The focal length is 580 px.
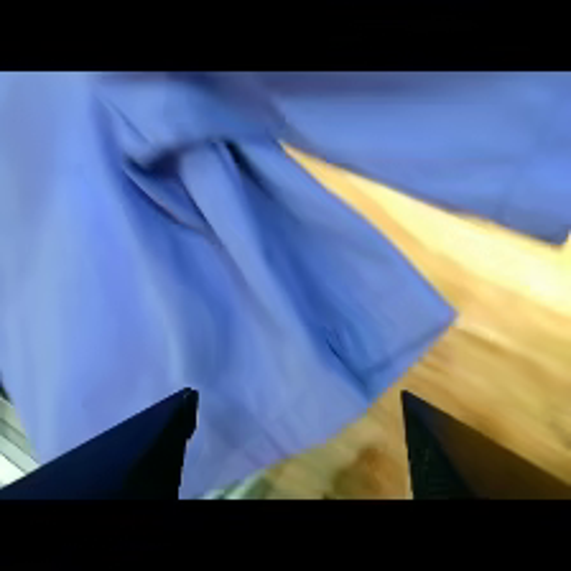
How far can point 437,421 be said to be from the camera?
0.141 meters

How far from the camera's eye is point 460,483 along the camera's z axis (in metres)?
0.121

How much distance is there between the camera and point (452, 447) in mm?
127

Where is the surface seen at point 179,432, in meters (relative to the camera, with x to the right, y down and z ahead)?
(-0.018, 0.030, 0.152)

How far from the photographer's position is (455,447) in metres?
0.127

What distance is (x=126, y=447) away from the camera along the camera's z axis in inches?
4.93

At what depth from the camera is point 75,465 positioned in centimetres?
11.6

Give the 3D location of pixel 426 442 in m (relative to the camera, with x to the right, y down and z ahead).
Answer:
(0.043, 0.030, 0.140)

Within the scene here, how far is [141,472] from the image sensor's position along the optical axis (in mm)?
126

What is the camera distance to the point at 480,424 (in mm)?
228

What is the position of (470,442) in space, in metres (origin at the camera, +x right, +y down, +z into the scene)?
(0.049, 0.027, 0.128)

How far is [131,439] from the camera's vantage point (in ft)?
0.423
